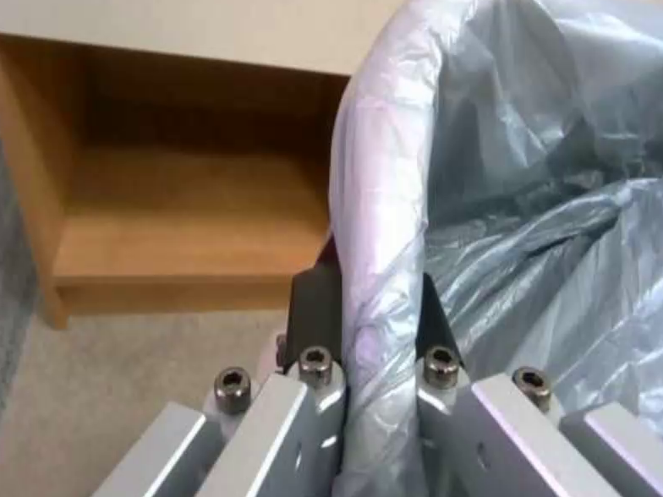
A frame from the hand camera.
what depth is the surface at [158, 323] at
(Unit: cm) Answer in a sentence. Measured from the camera, the surface at [158, 323] is 51.7 cm away.
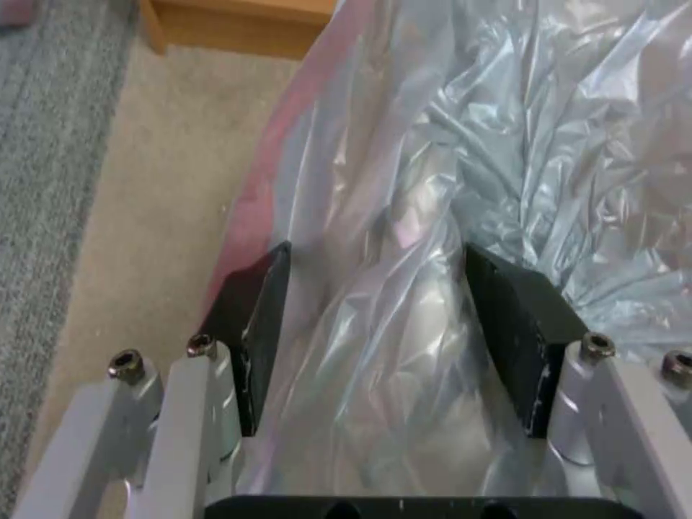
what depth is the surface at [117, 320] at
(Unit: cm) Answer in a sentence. Measured from the camera, the surface at [117, 320] is 34.6 cm away.
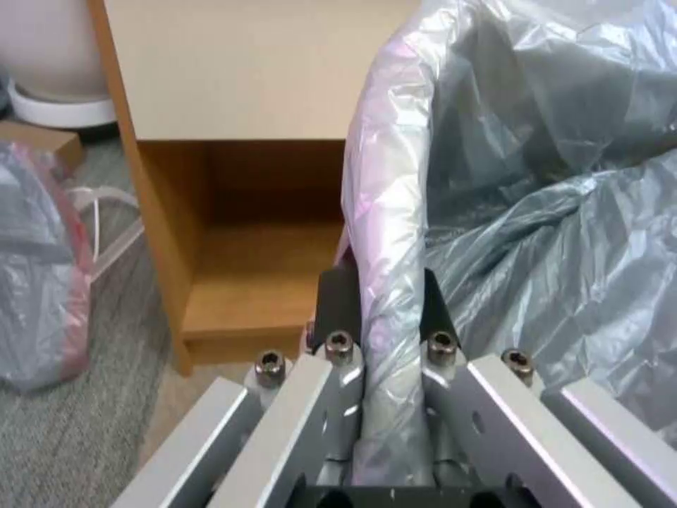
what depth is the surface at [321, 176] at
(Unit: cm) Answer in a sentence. Measured from the camera, the surface at [321, 176] is 72.5 cm away.
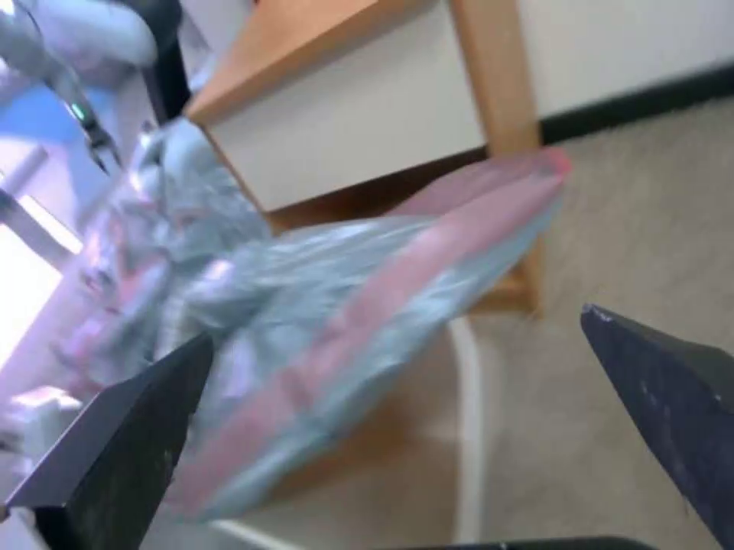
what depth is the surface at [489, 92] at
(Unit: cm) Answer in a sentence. Measured from the camera, the surface at [489, 92] is 42.7 cm away.
